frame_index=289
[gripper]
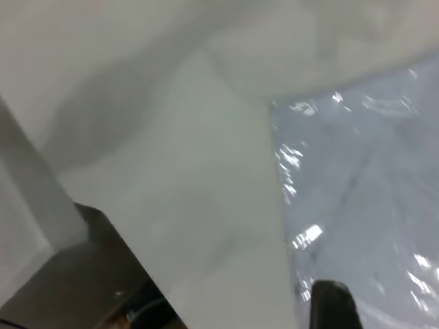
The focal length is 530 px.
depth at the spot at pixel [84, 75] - 71cm
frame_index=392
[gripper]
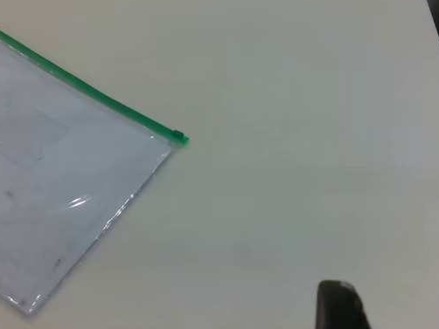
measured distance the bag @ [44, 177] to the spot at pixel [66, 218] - 5cm
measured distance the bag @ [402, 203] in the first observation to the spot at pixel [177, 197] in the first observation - 24cm
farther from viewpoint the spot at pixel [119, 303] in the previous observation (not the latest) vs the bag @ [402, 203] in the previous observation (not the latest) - The spot at pixel [119, 303] in the previous observation (not the latest)
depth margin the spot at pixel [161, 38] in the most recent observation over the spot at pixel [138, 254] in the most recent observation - 13cm
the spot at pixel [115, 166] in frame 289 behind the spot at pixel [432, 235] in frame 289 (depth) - 17cm
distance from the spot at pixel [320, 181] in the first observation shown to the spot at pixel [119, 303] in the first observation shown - 93cm
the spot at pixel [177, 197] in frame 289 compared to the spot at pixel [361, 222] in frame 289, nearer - The spot at pixel [361, 222] in frame 289
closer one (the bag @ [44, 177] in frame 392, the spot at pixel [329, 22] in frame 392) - The bag @ [44, 177] in frame 392
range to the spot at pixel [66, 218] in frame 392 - 51cm
